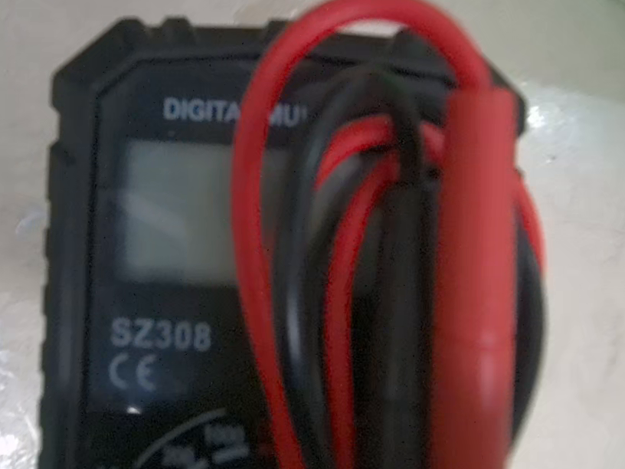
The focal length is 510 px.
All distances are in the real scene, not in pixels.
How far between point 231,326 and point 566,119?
0.611ft

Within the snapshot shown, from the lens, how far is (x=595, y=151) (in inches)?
8.57

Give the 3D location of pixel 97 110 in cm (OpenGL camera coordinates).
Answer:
(-3.3, 1.8, -7.4)

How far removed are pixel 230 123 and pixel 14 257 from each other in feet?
0.406

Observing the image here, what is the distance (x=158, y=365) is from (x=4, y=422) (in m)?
0.124

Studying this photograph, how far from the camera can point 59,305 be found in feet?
0.243

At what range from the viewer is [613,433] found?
22.5 centimetres

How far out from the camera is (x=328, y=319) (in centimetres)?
7.0

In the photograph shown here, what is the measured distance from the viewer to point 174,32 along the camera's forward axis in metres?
0.076

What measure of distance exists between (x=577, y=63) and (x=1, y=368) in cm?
23.9

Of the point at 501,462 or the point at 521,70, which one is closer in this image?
the point at 501,462

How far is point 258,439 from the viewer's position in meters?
0.076

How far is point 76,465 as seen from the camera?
7.4cm

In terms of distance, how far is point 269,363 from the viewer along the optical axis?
67 millimetres

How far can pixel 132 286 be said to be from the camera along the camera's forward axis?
0.246 ft

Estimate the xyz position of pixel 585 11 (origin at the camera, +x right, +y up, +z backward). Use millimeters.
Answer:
(109, 86, -215)

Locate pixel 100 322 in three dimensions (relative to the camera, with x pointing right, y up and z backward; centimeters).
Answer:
(-3.2, -1.2, -7.5)

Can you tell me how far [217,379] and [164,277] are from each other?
1.6cm

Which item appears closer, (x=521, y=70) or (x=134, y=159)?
(x=134, y=159)
